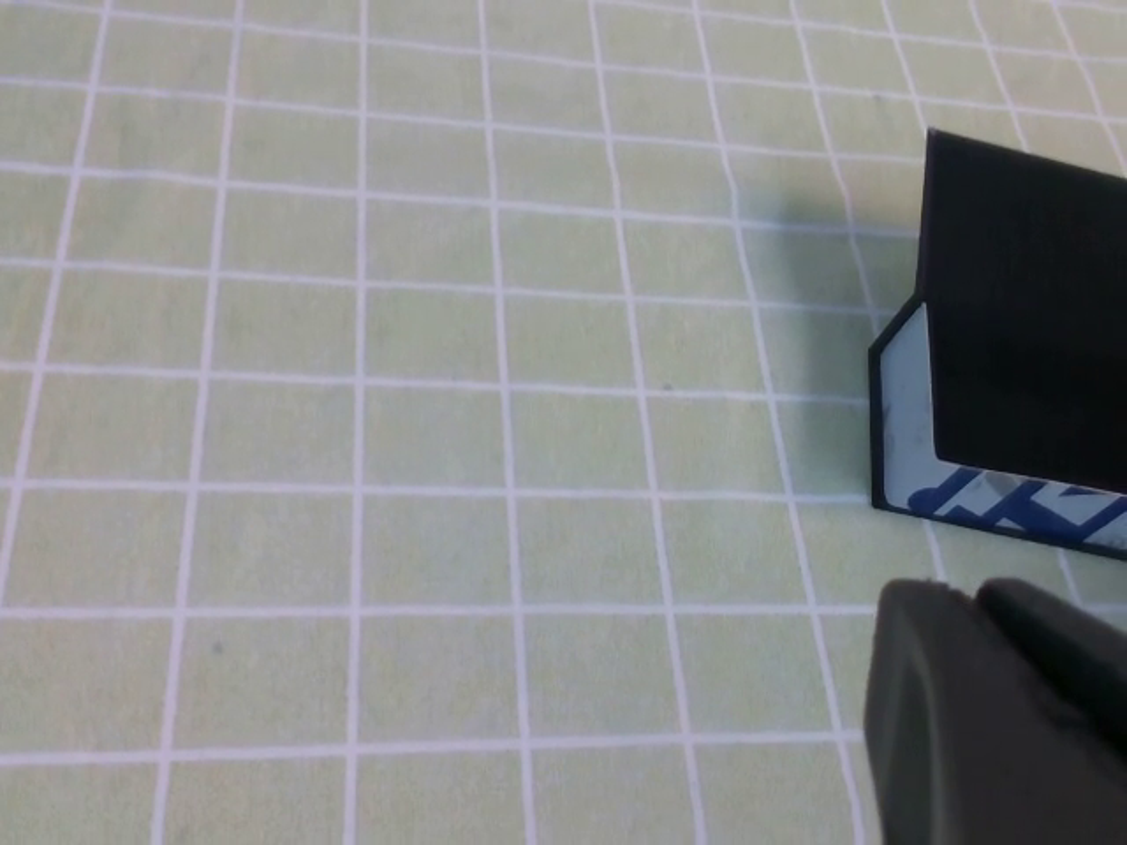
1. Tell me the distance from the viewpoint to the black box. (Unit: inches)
Approx. 14.0 in.
